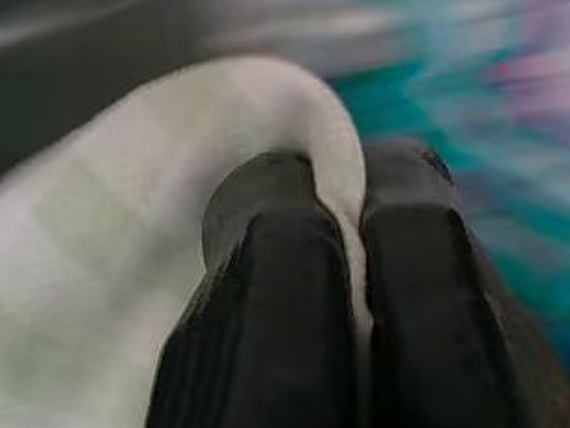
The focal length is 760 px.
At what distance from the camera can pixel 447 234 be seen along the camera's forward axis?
0.072 meters

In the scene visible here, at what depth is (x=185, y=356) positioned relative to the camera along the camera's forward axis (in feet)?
0.212

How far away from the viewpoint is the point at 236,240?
72 millimetres

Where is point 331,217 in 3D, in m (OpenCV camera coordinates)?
(0.005, 0.000, 0.075)

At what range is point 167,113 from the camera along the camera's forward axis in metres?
0.093

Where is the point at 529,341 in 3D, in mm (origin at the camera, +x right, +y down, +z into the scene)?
(20, 10, 65)

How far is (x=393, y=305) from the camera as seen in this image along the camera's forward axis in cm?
6.5

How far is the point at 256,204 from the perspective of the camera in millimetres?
76

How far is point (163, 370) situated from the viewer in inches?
2.64

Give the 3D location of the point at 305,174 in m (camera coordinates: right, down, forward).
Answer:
(0.002, -0.004, 0.083)

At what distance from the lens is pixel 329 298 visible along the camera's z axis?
0.065 meters

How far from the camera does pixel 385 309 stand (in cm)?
6.6
